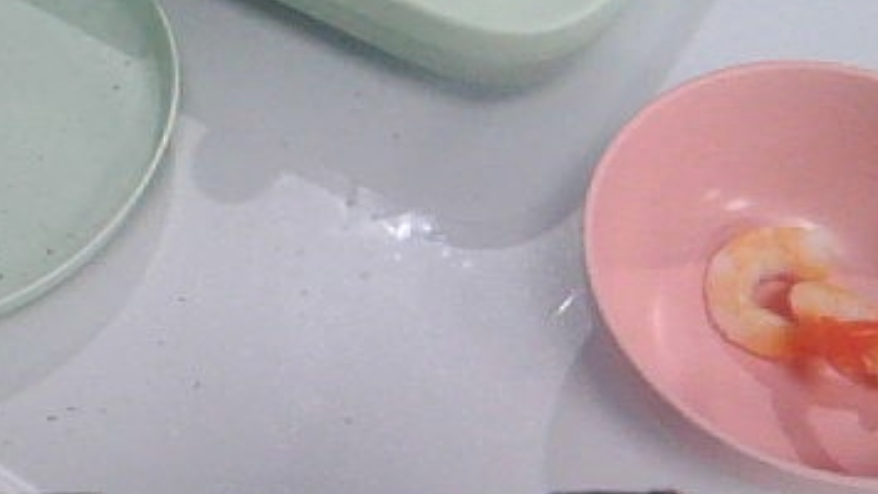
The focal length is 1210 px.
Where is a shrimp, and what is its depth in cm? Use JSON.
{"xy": [767, 260], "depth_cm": 37.8}
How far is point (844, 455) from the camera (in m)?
0.354
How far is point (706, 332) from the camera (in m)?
0.378
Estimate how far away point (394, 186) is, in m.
0.417
